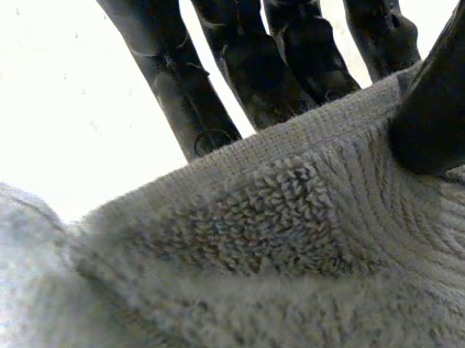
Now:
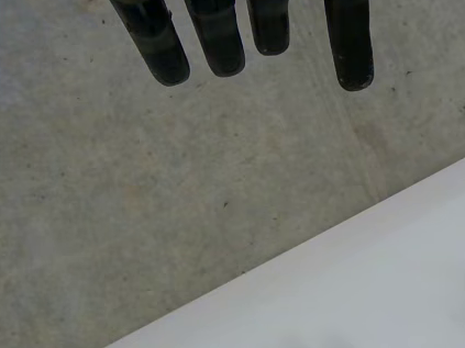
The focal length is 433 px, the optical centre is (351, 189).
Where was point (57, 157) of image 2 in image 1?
out of view
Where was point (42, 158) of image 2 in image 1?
out of view
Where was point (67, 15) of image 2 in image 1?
out of view
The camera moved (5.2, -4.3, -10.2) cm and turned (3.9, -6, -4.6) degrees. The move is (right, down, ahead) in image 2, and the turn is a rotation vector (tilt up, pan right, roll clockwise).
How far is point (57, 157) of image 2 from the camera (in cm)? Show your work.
Match in image 1: out of view, so can't triangulate
Depth ~ 52.0 cm
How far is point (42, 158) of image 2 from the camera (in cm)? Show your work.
Match in image 1: out of view, so can't triangulate
Depth ~ 51.5 cm
